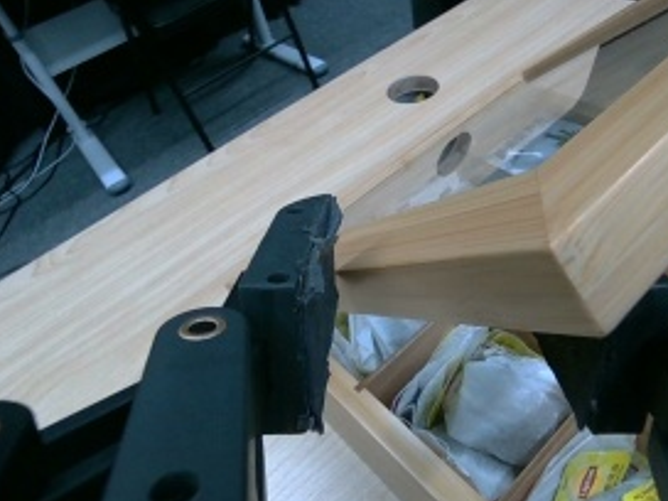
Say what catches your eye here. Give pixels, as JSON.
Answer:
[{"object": "tea box lid", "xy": [612, 205]}]

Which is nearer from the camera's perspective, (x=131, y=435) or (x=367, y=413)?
(x=131, y=435)

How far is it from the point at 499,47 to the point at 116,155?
5.375ft

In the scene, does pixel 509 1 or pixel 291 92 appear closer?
pixel 509 1

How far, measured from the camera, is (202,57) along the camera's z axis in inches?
90.11

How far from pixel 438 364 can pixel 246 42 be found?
7.546ft

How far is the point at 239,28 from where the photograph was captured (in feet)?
7.59

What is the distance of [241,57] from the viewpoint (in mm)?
2206

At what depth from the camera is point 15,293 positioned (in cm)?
43.4

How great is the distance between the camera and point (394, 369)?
0.723ft

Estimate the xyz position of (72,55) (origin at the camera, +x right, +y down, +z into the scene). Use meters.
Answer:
(-0.820, -0.619, 1.790)

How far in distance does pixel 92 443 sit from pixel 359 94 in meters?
0.48

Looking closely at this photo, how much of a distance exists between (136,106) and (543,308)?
7.317 feet

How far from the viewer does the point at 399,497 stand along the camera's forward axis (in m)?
0.25

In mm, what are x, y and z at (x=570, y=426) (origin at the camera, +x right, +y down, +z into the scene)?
(88, 65, 187)

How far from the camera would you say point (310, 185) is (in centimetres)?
43.9

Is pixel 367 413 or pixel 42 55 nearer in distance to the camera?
pixel 367 413

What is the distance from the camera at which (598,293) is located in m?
0.07
